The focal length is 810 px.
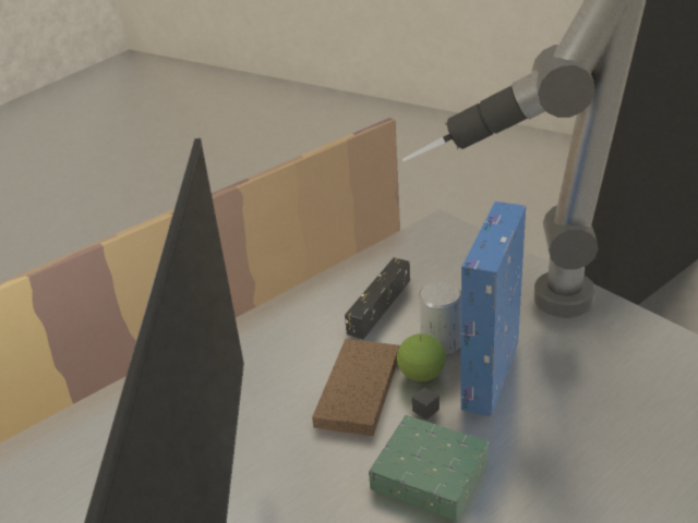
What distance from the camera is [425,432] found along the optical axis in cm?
120.3

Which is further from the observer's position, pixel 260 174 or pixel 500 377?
pixel 260 174

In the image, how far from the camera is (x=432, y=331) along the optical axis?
1373mm

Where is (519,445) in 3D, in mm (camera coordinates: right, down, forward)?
(259, 279, 1219)

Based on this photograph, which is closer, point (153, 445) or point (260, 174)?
point (153, 445)

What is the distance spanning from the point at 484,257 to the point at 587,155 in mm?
298

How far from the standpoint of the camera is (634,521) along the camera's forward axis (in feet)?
3.576

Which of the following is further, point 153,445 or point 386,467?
point 386,467

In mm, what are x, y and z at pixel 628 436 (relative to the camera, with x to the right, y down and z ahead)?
(425, 266, 1216)

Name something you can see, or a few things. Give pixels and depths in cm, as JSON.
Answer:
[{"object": "can", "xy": [442, 314], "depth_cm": 134.7}, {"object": "cube", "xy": [425, 403], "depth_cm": 126.5}, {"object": "box", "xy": [429, 466], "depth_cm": 114.7}]

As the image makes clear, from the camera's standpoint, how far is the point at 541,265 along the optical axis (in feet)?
5.263

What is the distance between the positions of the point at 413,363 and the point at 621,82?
54.7 cm

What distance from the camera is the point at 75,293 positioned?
1466 mm

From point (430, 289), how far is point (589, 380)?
0.303 meters

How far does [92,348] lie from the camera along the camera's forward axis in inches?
60.44

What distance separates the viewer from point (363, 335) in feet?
4.754

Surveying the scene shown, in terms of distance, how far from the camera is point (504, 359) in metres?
1.299

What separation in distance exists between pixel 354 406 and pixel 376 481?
0.154 metres
